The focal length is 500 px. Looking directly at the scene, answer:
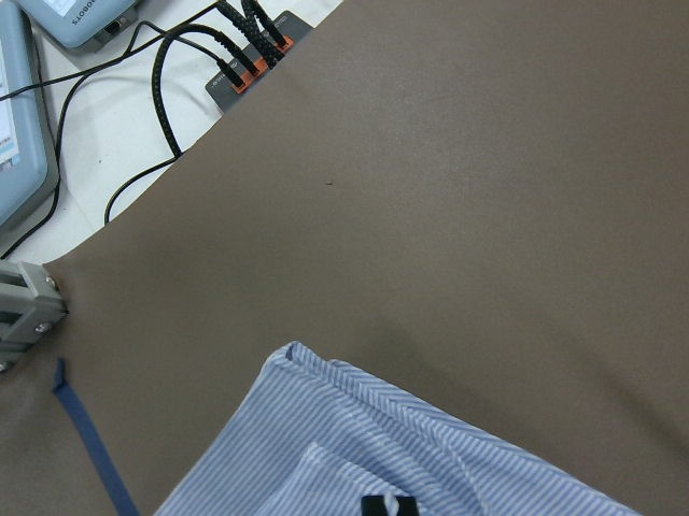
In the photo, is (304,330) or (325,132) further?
(325,132)

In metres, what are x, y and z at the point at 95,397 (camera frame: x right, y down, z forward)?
(-0.136, 0.077, 0.270)

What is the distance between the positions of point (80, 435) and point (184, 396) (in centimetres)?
6.6

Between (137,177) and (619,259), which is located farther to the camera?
(137,177)

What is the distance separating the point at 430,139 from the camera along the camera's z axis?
0.251m

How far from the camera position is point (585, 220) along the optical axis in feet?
0.725

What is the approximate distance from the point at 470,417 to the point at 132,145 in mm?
368

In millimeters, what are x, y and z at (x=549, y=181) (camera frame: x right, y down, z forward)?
(94, -35, 229)

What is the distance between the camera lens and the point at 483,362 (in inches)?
8.63

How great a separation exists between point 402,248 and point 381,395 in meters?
0.077

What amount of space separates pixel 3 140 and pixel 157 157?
147 millimetres

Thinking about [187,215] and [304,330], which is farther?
[187,215]

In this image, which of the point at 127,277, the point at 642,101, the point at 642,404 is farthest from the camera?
the point at 127,277

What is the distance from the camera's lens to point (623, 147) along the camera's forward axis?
224mm

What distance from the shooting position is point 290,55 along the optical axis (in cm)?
28.6

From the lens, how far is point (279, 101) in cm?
28.0

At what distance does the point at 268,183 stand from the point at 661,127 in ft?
0.624

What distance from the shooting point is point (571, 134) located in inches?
9.11

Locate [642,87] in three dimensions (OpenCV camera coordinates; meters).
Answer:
(0.136, -0.077, 0.227)

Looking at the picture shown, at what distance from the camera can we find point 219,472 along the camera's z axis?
19.6 centimetres

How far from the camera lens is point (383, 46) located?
0.886 ft

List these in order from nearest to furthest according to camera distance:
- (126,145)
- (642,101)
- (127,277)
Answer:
(642,101) < (127,277) < (126,145)

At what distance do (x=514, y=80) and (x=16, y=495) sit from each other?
0.342 meters
